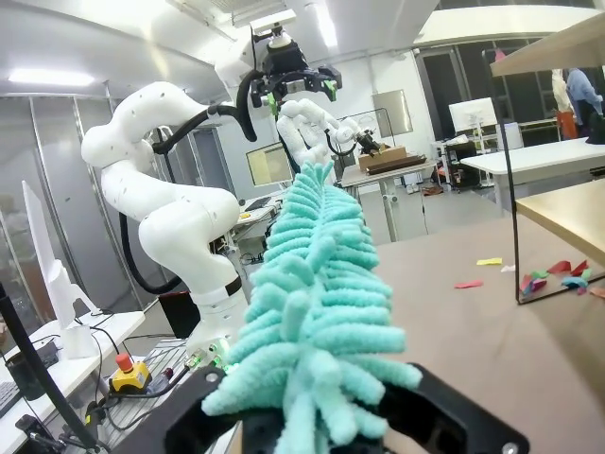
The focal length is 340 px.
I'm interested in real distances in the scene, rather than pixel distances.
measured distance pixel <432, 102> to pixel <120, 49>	17.0 ft
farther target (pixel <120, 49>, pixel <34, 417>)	pixel <120, 49>
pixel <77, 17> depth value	5.5 ft
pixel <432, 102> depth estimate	18.4 ft
